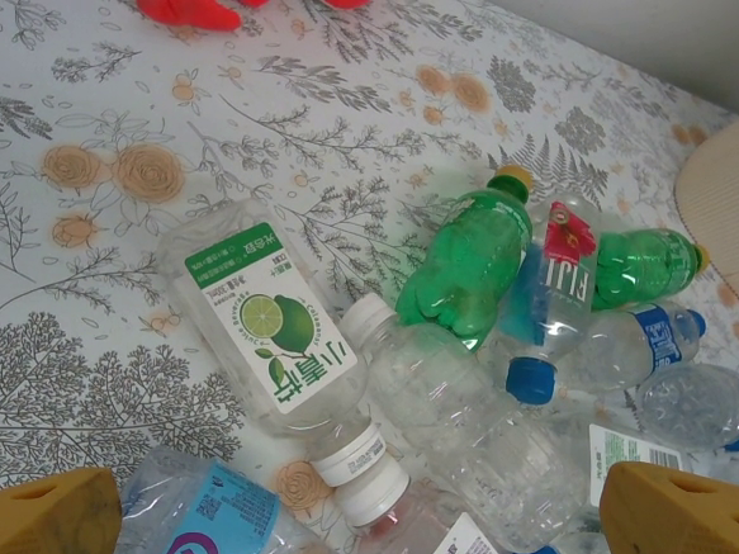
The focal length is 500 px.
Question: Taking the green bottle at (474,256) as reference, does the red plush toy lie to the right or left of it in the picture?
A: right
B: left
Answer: B

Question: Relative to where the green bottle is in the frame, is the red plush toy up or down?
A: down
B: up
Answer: B

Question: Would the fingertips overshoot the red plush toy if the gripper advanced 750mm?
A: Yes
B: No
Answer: A

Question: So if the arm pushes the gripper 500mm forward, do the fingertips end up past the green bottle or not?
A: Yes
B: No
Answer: A

